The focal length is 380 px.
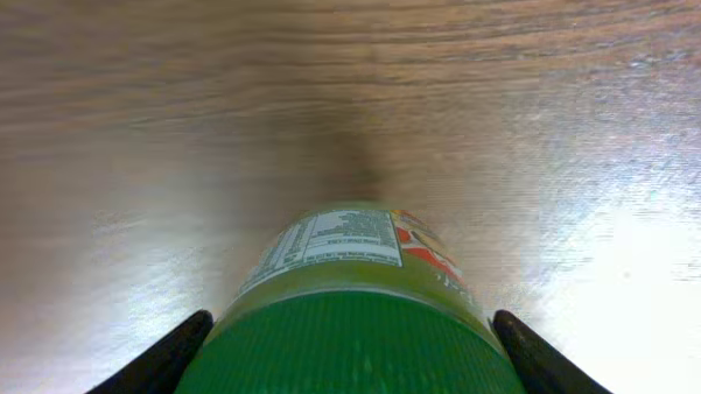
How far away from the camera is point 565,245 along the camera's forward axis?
0.144 meters

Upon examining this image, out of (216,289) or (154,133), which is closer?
(154,133)

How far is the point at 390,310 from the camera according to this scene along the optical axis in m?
0.066

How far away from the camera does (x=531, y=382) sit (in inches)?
2.54

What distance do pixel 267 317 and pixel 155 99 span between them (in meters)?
0.114

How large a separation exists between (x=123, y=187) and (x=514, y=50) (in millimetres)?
161

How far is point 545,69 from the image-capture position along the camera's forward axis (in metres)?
0.122

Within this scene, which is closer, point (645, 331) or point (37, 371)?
point (645, 331)

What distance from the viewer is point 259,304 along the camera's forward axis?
7.1 cm

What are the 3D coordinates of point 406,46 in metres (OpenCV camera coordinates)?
(0.019, -0.050, 0.125)

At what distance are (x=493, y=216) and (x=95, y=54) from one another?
0.162 m

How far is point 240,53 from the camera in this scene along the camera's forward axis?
13.3cm

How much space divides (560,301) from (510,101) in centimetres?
8.5

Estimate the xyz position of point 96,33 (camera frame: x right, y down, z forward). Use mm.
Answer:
(-93, -60, 137)

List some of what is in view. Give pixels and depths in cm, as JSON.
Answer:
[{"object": "jar", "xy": [341, 276], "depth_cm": 7.4}]

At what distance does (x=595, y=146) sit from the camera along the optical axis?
0.129 metres

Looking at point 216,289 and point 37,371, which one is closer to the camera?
point 216,289

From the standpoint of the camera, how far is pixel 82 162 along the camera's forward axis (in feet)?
0.519
